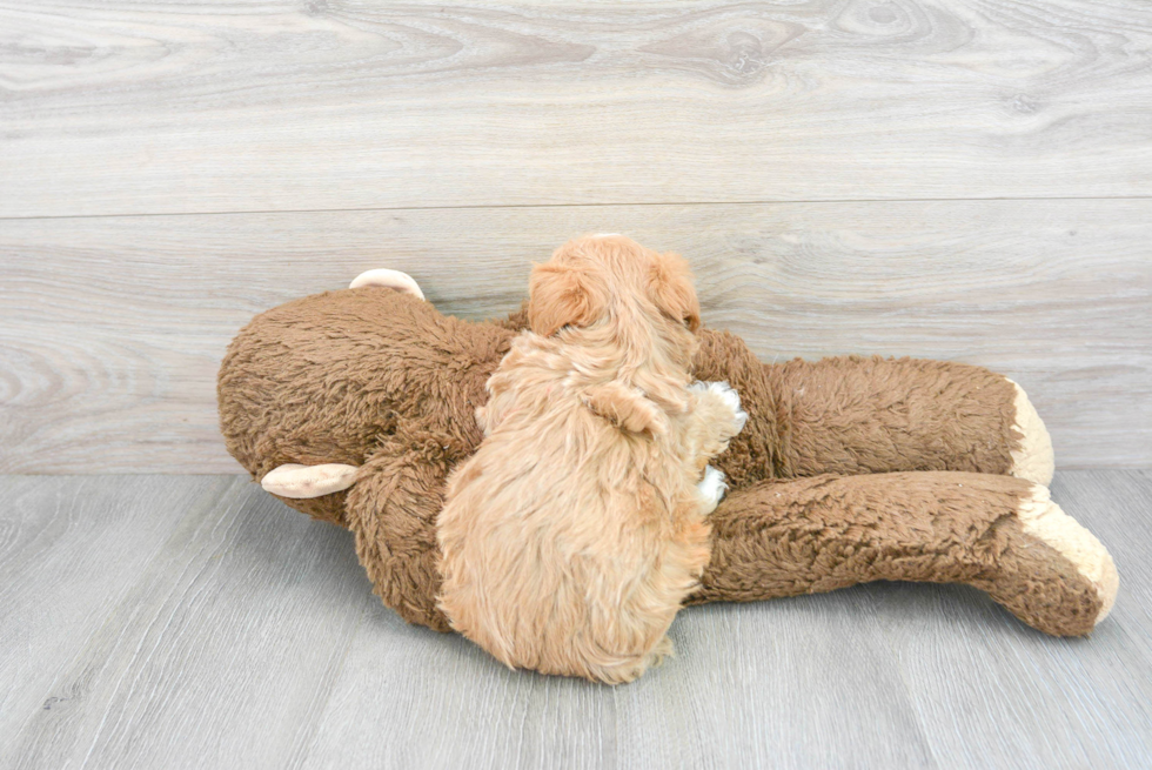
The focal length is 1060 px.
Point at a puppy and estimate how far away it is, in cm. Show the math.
Pixel: (589, 469)
Endpoints: (547, 670), (635, 243)
Size in the image = sqrt((635 - 547)^2 + (670 - 243)^2) = 436 px
Real size ≈ 26.5 cm
Distance from the camera = focal length * real size / size in the image = 1060 * 26.5 / 436 = 64.4 cm
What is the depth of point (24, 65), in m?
0.779
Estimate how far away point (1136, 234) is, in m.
0.794
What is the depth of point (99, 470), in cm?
91.4
